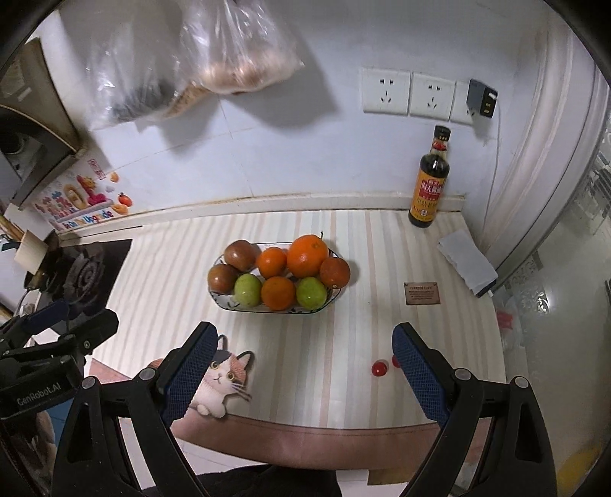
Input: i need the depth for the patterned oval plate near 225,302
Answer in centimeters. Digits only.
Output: 44
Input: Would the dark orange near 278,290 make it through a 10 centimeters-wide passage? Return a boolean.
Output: True
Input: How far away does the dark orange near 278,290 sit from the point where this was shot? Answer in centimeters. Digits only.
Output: 40
